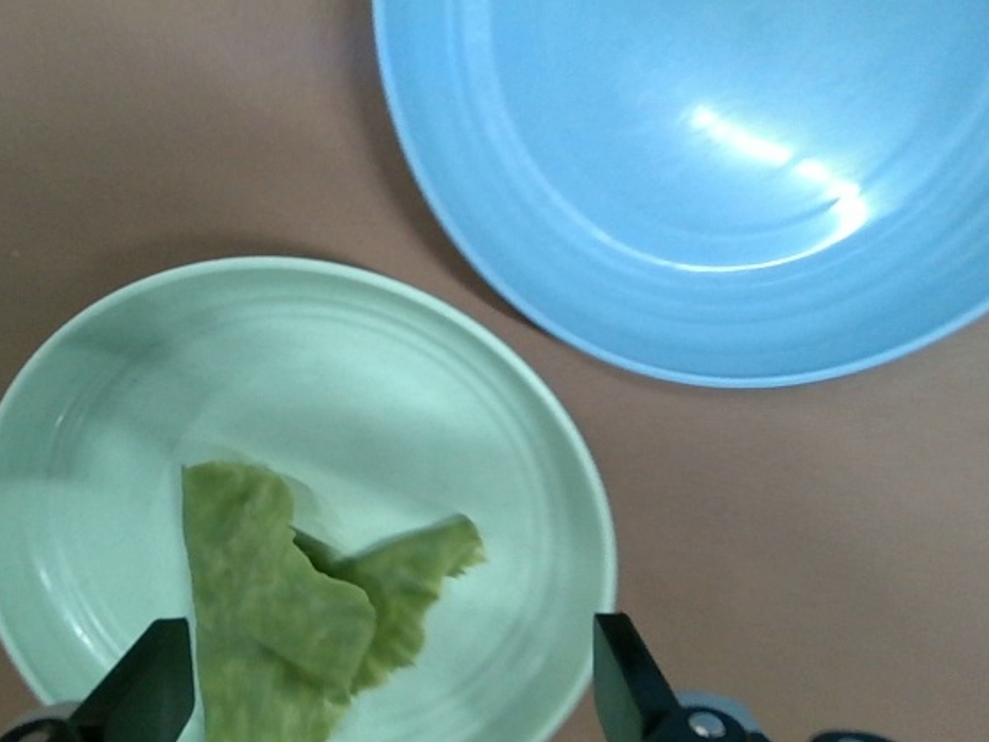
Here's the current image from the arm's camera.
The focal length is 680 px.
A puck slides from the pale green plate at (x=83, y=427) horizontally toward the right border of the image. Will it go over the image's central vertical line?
yes
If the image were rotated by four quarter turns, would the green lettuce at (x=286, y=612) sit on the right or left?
left
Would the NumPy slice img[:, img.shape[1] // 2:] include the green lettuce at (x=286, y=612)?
no
